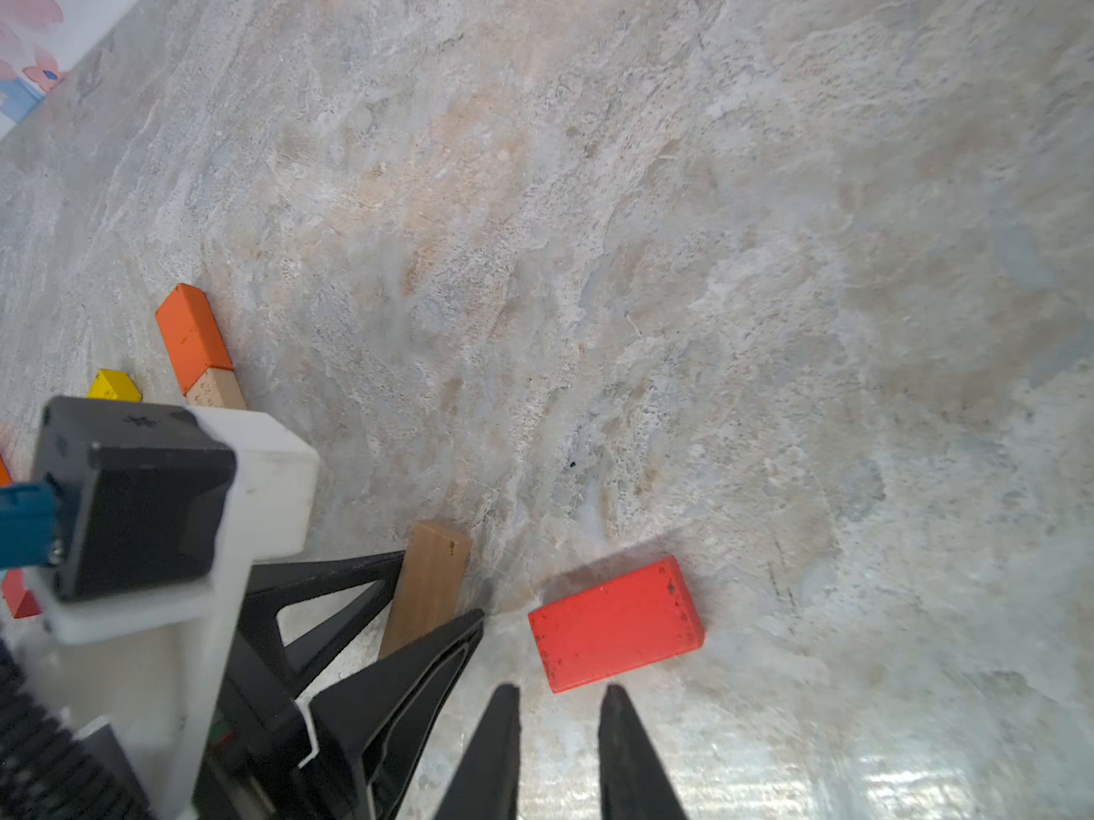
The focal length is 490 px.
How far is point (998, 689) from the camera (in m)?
0.149
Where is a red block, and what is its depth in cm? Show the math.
Pixel: (630, 623)
Endpoints: (541, 658), (691, 599)
Size in the image = sqrt((691 - 541)^2 + (658 - 599)^2) = 161 px
Real size: about 6.2 cm
Distance = focal length * real size / size in the image = 490 * 6.2 / 161 = 18.9 cm
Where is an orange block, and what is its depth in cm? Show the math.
Pixel: (186, 321)
Endpoints: (166, 344), (217, 326)
Size in the image = sqrt((217 - 166)^2 + (344 - 326)^2) = 54 px
Real size: about 3.3 cm
Distance = focal length * real size / size in the image = 490 * 3.3 / 54 = 29.9 cm
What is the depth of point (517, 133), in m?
0.229
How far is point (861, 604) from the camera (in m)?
0.164
